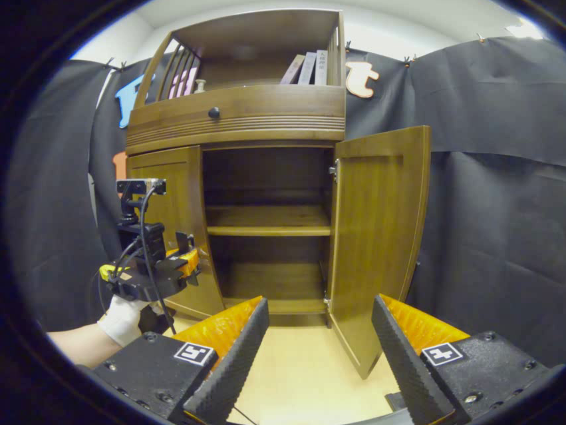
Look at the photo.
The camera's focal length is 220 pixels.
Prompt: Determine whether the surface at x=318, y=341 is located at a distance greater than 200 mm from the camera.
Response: Yes

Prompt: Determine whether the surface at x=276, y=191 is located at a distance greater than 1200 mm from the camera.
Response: No

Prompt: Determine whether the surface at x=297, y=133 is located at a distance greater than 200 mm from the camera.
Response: Yes

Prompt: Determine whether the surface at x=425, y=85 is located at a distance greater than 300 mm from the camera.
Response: Yes

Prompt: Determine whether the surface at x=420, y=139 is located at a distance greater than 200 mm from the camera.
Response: No

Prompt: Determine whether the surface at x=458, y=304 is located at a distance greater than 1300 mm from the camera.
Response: No

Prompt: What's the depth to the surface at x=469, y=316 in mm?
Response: Approx. 526 mm

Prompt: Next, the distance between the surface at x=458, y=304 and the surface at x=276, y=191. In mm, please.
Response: Approx. 981 mm

